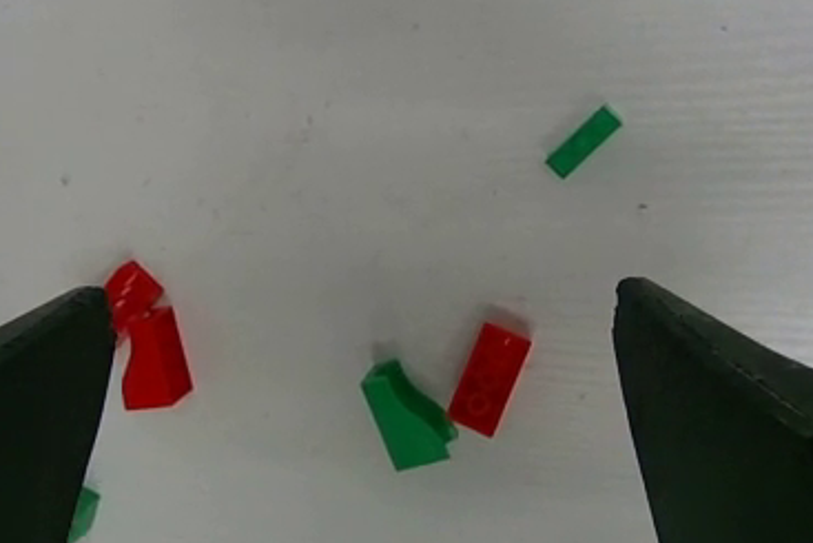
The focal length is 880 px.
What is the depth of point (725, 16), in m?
0.243
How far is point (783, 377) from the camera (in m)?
0.097
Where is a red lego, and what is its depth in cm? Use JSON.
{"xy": [499, 357], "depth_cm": 26.8}
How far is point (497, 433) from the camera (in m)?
0.284
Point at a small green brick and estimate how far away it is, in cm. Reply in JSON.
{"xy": [601, 125], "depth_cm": 25.4}
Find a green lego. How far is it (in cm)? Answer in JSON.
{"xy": [415, 426], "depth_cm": 27.6}
